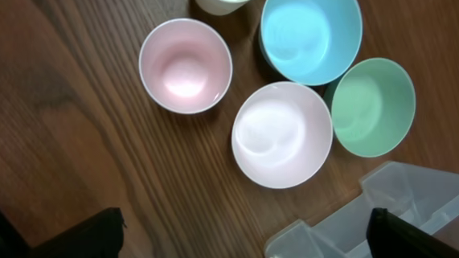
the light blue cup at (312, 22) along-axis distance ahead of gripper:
11 inches.
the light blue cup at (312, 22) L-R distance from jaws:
Right 3 inches.
